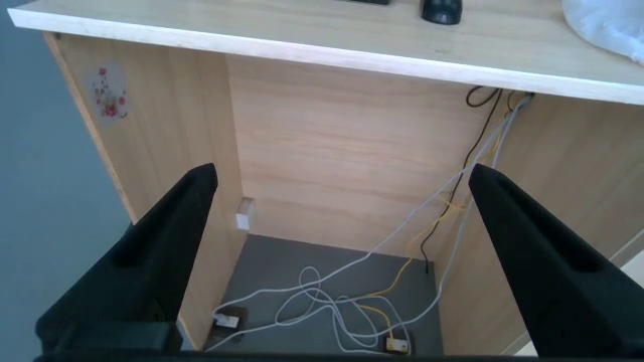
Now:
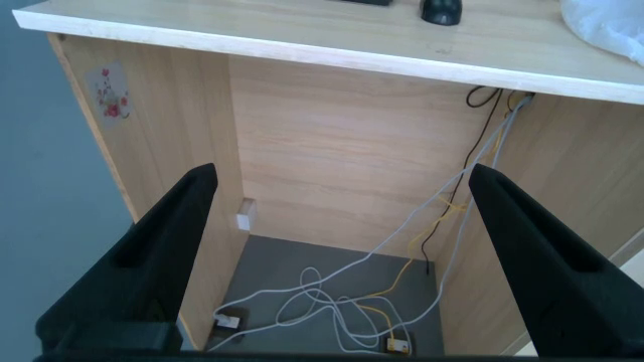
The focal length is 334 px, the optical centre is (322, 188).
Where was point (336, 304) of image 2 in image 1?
[335, 303]
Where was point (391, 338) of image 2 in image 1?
[391, 337]
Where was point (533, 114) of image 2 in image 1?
[533, 114]
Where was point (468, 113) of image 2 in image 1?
[468, 112]
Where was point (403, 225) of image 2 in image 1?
[402, 225]
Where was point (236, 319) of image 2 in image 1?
[236, 318]
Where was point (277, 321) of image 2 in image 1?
[276, 320]
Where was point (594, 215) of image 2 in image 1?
[594, 216]
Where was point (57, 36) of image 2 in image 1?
[53, 35]
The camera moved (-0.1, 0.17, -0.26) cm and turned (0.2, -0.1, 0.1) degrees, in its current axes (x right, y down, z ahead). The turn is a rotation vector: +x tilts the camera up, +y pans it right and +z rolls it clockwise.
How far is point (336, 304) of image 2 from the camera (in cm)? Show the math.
In image 1: (335, 303)
Lens distortion: small
Corrected for the turn = (335, 303) rotated by (-0.2, 0.1, -0.1) degrees = (336, 304)
Shift in x = 336 − 336 = 0 px, too small to triangulate
Depth by eye ≈ 122.0 cm
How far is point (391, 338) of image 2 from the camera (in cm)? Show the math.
In image 1: (391, 337)
Lens distortion: small
Corrected for the turn = (391, 337) rotated by (-0.2, 0.1, -0.1) degrees = (392, 338)
Shift in x = 392 − 391 = 1 px, too small to triangulate
Depth by eye ≈ 114.7 cm
